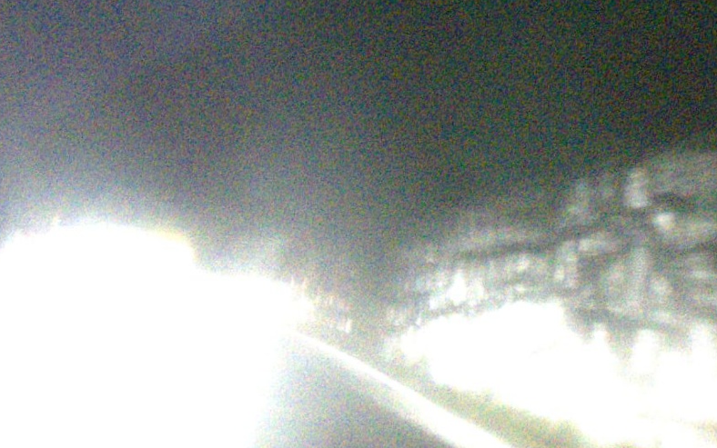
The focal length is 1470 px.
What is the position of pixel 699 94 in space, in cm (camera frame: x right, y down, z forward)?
(540, -196, 2351)

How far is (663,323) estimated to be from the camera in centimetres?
1226

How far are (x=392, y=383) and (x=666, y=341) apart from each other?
10.1 metres

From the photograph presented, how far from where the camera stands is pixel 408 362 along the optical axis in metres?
25.1

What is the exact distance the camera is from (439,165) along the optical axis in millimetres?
48233

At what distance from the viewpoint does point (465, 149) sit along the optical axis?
4312 centimetres

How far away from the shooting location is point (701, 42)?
23711 millimetres

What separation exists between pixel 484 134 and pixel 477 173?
3.74ft

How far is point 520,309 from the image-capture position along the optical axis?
1897 centimetres

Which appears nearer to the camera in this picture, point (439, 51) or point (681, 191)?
point (681, 191)

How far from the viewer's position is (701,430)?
35.6 ft

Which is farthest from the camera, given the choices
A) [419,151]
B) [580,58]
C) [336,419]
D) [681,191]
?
[419,151]

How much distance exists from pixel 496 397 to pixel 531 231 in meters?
2.43

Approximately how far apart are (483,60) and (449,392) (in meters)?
24.5

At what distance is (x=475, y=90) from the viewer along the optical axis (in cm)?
4211

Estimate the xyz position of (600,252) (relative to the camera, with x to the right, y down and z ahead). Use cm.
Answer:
(249, 28, 1522)

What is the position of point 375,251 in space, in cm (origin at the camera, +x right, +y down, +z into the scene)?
(41, 63, 3535)

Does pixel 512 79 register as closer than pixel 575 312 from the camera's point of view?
No

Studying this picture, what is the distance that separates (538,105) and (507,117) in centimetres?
294

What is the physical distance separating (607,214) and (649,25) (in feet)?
41.1

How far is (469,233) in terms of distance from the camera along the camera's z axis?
77.0 feet

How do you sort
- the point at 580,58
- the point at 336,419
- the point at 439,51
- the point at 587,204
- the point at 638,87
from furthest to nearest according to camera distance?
the point at 439,51, the point at 580,58, the point at 638,87, the point at 336,419, the point at 587,204

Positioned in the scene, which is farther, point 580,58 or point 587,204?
point 580,58
